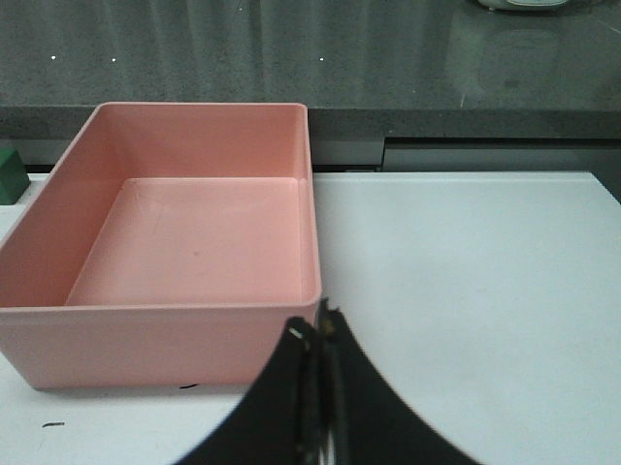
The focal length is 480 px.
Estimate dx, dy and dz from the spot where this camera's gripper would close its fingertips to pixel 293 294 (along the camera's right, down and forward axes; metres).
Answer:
(-0.016, 0.040, 0.346)

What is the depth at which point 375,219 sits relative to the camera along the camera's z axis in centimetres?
55.9

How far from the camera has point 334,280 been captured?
48.1 cm

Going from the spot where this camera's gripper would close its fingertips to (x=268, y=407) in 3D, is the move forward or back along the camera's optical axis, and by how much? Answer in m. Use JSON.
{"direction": "back", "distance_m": 0.041}

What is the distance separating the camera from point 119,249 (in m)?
0.505

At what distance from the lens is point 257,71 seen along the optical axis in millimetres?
664

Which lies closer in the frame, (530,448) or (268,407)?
(268,407)

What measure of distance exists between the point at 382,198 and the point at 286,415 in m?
0.531

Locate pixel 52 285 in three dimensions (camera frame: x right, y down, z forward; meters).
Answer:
(-0.225, 0.057, 0.425)

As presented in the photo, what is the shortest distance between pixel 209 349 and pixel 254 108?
30.6 cm

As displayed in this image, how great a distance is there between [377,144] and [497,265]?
0.220 metres

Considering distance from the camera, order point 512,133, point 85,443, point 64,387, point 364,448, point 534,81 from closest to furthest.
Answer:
point 364,448
point 85,443
point 64,387
point 512,133
point 534,81

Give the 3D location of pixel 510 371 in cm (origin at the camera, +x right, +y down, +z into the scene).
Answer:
(17.0, 12.6, 40.2)

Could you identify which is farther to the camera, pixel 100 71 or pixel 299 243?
pixel 100 71

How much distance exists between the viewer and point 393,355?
0.412 metres

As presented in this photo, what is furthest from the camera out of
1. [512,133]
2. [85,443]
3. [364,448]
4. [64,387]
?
[512,133]

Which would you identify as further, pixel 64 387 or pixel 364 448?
pixel 64 387

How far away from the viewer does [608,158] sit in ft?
2.095

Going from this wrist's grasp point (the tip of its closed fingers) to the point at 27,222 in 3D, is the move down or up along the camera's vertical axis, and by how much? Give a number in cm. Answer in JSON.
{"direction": "up", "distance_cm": 3.1}

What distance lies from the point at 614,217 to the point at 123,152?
1.947 feet

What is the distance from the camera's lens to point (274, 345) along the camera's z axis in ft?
1.145

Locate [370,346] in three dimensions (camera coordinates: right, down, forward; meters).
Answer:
(0.055, 0.110, 0.419)

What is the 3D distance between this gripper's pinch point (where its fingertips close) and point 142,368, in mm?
289

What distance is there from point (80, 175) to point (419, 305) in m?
0.361

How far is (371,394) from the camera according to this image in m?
0.078

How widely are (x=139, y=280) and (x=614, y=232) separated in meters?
0.522

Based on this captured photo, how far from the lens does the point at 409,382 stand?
0.392m
